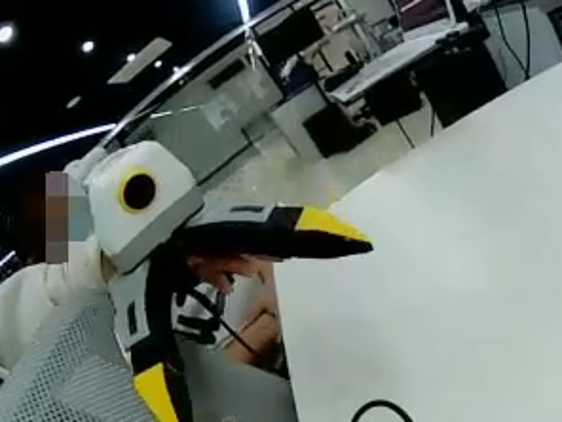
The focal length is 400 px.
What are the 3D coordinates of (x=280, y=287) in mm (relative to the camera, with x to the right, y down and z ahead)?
(-2, 87, 458)

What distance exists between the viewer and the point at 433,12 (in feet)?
2.175

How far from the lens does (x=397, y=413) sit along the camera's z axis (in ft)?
0.680

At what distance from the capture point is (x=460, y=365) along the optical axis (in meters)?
0.204

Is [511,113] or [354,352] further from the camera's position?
[511,113]

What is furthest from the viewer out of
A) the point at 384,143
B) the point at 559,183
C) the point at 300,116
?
the point at 300,116

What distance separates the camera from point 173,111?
5.481 m

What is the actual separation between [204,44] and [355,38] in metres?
2.184

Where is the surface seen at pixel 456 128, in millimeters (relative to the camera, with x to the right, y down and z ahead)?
(242, -124, 528)

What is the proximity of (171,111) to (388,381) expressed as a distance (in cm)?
572.3

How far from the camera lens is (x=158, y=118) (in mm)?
5463

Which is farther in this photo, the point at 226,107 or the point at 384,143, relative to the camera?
the point at 226,107

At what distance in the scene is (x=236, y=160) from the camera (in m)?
5.344

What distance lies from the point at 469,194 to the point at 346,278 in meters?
0.145

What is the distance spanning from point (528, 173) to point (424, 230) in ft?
0.375

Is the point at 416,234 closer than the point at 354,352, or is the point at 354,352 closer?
the point at 354,352

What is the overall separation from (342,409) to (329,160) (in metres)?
3.809

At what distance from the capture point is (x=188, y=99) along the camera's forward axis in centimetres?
541.7

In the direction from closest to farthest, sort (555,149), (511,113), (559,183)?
(559,183) → (555,149) → (511,113)

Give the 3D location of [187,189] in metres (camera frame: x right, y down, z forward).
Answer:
(-0.064, -0.016, 0.267)

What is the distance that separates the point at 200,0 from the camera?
4.412 metres

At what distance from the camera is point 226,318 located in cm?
71.2

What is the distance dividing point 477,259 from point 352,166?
318.8cm
